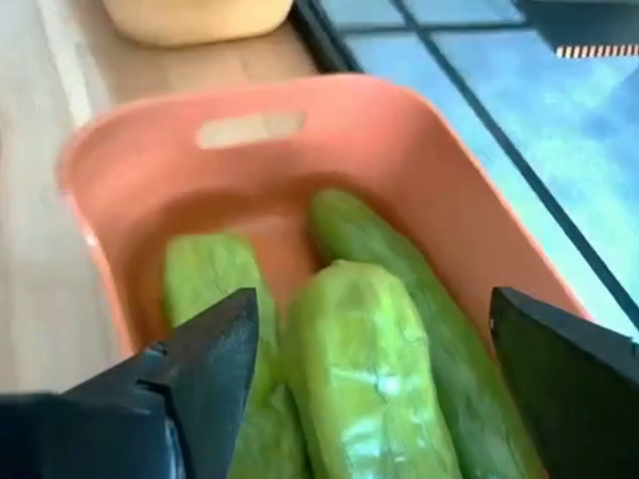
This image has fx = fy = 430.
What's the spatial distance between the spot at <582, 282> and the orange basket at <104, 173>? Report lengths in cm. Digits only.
161.4

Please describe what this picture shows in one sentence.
The dark fingers of a gripper are positioned over an orange-red plastic container holding several long green vegetables, with a light wooden-looking surface to the left and a blue tiled surface to the right.

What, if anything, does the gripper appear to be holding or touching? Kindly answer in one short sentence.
The gripper's fingers are spread apart around a green vegetable and do not appear to be gripping it.

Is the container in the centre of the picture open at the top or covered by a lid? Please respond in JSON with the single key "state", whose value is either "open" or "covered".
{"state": "open"}

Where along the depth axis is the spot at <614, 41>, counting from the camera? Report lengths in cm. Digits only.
248.5

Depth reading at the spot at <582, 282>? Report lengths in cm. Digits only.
143.3

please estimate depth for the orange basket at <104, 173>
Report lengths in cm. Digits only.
14.8

